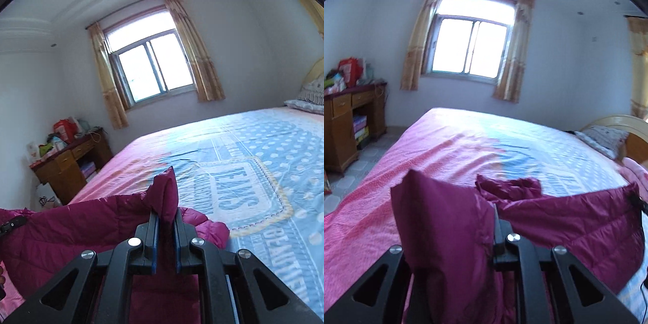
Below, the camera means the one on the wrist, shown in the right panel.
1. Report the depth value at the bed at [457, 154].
1.7 ft
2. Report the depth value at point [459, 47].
5.2 ft
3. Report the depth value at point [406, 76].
4.8 ft
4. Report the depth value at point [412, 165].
1.3 ft
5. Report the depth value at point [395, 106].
5.6 ft
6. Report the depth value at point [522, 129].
3.4 ft
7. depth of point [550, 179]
1.7 ft
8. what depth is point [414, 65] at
4.6 ft
